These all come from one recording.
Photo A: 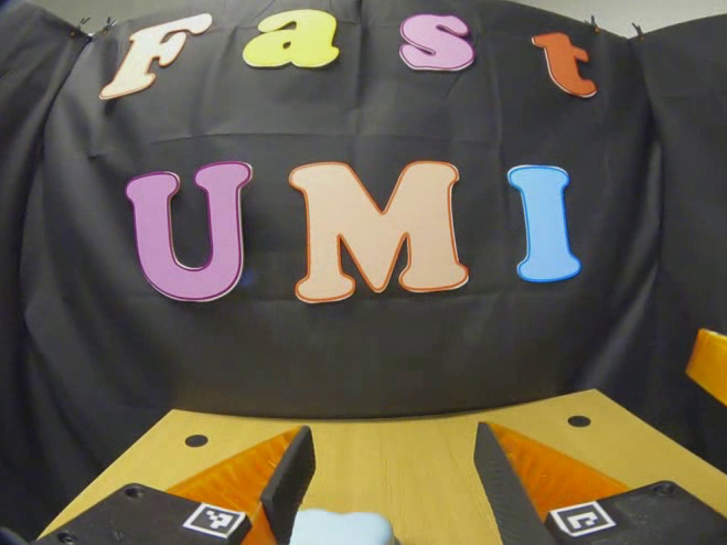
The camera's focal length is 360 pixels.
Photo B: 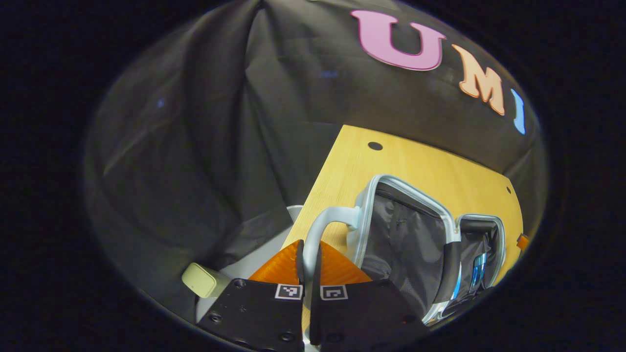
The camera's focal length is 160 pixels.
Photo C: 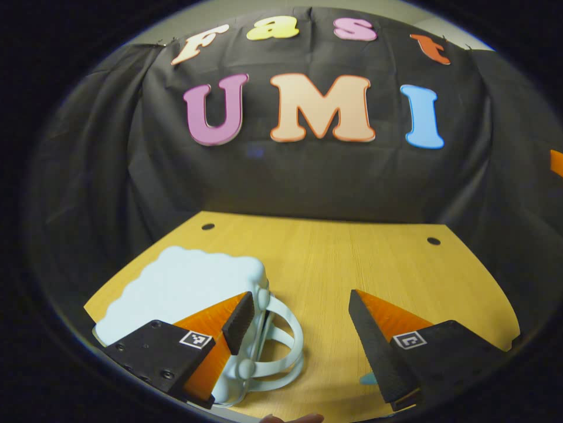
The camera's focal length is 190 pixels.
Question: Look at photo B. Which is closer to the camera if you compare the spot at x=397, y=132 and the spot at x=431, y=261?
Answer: the spot at x=431, y=261

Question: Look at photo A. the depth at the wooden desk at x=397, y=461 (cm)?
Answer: 54.4 cm

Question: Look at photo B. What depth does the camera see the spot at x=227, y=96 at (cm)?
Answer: 39.9 cm

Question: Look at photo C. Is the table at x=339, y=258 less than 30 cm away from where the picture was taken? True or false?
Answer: false

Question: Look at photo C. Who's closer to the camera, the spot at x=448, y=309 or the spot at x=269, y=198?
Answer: the spot at x=448, y=309

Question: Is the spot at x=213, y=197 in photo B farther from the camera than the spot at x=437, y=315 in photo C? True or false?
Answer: true

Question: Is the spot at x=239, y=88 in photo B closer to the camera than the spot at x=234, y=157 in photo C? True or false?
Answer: true

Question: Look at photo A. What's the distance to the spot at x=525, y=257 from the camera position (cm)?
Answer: 69.9 cm

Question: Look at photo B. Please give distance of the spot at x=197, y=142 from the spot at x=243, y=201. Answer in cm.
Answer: 38.1 cm

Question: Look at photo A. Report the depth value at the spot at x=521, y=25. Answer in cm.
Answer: 60.5 cm

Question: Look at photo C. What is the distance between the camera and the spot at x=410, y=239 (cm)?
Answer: 49.2 cm

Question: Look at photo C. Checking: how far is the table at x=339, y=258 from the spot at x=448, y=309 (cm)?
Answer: 31.9 cm

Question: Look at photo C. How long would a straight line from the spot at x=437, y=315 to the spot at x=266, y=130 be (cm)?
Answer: 72.4 cm

